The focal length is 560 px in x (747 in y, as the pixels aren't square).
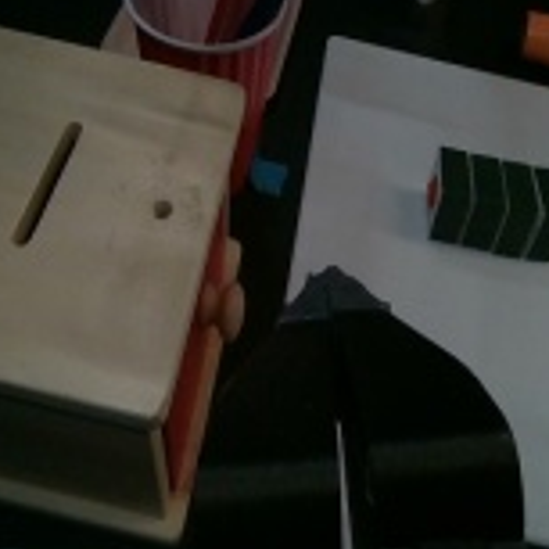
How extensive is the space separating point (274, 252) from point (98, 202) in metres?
0.144

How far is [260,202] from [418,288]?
10.6cm

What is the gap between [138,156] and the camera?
21.8 centimetres

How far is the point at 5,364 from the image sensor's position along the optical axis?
0.173 meters

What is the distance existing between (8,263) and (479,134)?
32.8 centimetres

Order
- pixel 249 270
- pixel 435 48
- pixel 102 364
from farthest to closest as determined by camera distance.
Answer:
pixel 435 48, pixel 249 270, pixel 102 364

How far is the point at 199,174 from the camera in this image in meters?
0.213

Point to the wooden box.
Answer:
(34, 217)

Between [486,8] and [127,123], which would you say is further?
[486,8]

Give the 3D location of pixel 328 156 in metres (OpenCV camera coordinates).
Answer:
(0.038, -0.062, 0.382)

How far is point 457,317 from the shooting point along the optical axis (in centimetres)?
32.1

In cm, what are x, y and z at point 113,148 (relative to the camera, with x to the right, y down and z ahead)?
(-6.3, -3.7, 21.9)

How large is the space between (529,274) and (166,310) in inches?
9.70

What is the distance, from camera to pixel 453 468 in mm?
72

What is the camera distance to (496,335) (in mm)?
314

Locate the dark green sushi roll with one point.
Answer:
[500,199]

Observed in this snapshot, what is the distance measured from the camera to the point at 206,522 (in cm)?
7.3

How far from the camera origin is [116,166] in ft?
0.702

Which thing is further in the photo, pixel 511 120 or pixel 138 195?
pixel 511 120
